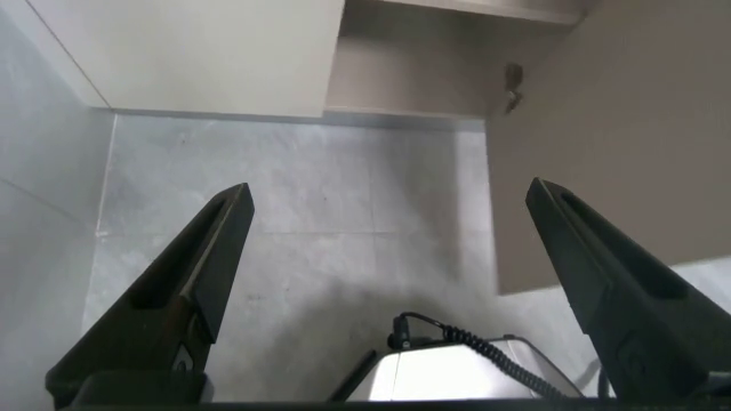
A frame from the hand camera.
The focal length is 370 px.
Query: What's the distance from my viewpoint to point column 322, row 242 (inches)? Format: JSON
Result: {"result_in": 31.2}
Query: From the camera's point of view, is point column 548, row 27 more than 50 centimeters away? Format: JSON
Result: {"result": true}
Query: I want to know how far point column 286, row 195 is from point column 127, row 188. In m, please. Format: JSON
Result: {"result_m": 0.317}
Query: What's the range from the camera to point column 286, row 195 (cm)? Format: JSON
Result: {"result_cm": 80.9}
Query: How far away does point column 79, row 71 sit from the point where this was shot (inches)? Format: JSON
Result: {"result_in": 22.6}
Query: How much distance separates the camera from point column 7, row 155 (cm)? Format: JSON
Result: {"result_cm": 48.7}
